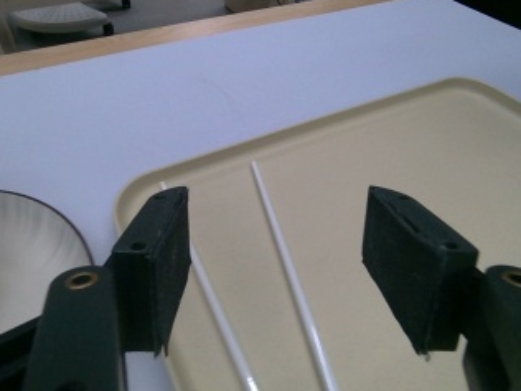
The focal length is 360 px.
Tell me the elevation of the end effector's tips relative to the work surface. 10.4 cm
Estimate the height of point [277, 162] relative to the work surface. 0.0 cm
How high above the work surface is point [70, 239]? 2.5 cm
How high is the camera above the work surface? 19.3 cm
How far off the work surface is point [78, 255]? 2.3 cm
